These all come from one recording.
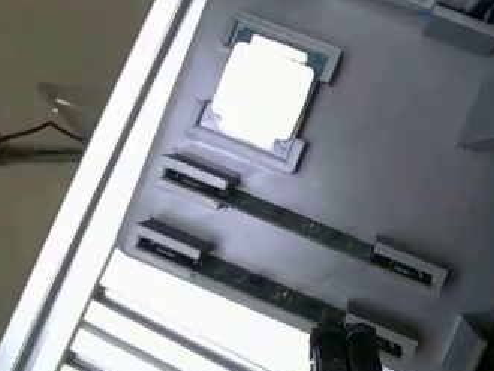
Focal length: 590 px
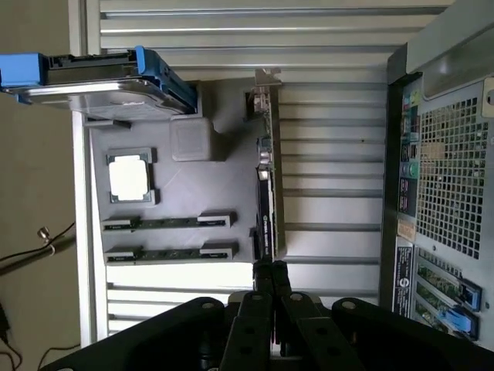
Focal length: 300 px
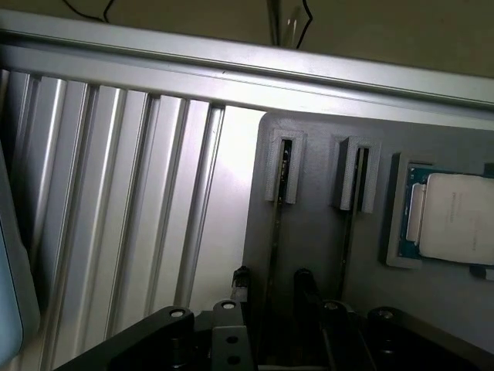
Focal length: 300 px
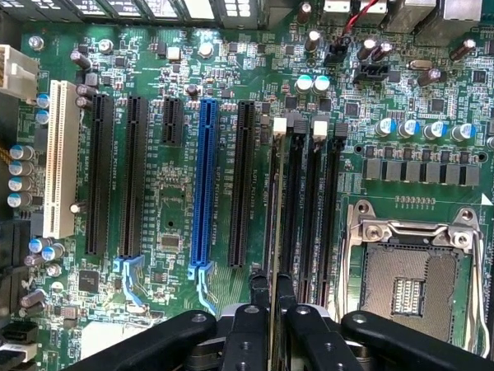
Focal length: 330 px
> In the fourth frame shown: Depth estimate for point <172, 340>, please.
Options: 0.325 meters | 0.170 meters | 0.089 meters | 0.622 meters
0.089 meters
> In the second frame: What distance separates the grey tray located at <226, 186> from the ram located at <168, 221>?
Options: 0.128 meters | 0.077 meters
0.077 meters
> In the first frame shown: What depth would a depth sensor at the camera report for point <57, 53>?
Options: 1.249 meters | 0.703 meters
1.249 meters
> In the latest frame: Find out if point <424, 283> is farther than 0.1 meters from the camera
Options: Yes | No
Yes
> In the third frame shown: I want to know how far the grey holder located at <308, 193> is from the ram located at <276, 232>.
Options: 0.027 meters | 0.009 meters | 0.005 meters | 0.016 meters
0.027 meters
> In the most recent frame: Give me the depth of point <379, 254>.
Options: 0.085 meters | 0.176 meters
0.176 meters
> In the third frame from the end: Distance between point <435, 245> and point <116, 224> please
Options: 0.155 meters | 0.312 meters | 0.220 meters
0.312 meters
